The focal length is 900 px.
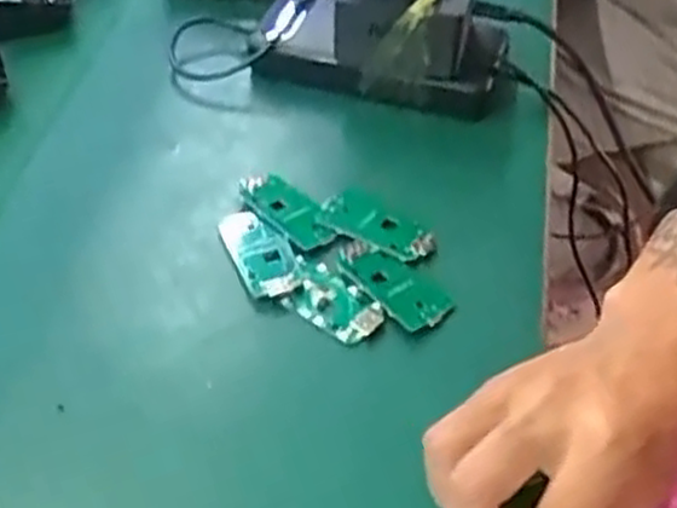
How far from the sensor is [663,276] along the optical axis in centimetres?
40.4

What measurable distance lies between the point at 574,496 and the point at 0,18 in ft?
1.581

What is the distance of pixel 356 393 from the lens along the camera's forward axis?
1.578ft

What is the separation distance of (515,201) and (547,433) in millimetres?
221

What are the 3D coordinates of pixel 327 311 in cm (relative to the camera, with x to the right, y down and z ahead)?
(-0.6, 2.9, 44.7)

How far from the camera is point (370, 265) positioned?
464 millimetres

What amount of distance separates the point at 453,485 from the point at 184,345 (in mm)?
195

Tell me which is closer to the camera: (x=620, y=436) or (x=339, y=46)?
(x=620, y=436)

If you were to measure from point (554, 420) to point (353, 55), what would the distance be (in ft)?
0.939

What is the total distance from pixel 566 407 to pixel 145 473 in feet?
0.747

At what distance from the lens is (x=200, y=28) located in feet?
1.960

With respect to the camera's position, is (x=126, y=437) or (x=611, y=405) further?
(x=126, y=437)

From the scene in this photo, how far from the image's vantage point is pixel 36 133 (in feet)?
1.877

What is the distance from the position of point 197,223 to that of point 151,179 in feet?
0.135

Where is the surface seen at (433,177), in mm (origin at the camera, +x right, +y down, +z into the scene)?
(55, -44, 517)

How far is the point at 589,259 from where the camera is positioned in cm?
58.8

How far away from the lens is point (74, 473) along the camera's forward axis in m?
0.451

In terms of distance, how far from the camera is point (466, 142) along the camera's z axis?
0.541 m

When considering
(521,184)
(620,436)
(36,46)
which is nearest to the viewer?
(620,436)

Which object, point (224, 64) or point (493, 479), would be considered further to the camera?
point (224, 64)

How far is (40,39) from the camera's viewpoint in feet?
2.028

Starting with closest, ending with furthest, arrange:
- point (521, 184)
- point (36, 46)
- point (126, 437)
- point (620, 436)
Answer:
point (620, 436) → point (126, 437) → point (521, 184) → point (36, 46)

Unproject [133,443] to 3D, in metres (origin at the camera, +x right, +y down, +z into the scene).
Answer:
(-0.105, 0.097, 0.460)
